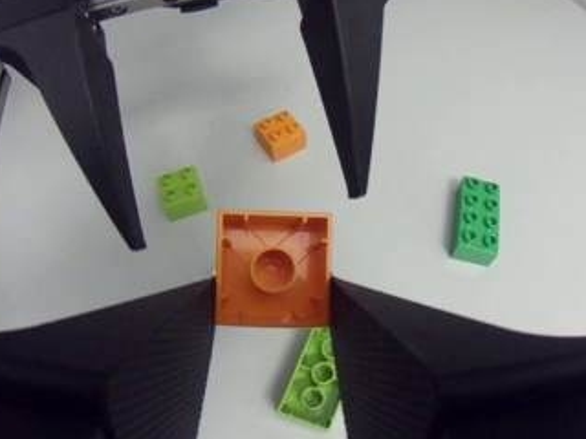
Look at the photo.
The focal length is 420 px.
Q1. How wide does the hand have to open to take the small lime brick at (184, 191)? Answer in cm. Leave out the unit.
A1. 3.2

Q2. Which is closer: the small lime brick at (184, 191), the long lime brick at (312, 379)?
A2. long lime brick

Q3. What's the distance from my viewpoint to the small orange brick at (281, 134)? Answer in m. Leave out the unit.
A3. 0.327

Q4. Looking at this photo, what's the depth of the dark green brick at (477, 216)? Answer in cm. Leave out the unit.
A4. 27.1

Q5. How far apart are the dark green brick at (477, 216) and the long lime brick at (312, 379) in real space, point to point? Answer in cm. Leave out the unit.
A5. 15.9

